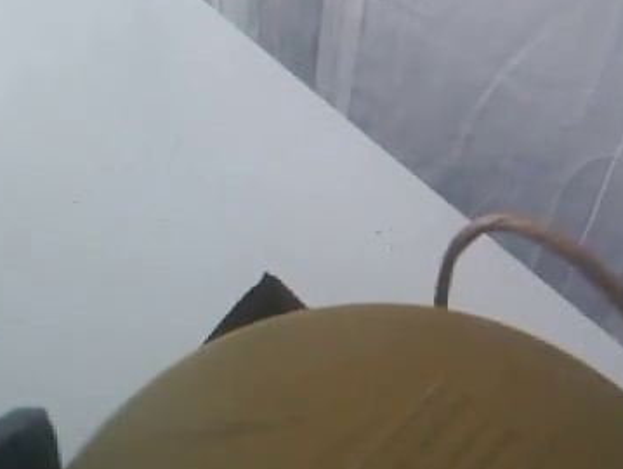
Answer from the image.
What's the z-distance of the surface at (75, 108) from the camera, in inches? 29.3 inches from the camera.
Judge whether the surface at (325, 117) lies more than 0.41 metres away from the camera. Yes.
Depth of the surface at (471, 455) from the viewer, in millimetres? Depth: 81 millimetres.
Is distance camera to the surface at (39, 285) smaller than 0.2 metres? No.
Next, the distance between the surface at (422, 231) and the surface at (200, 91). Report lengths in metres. About 0.251 metres apart.
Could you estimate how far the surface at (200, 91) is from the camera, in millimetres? About 793 millimetres from the camera.
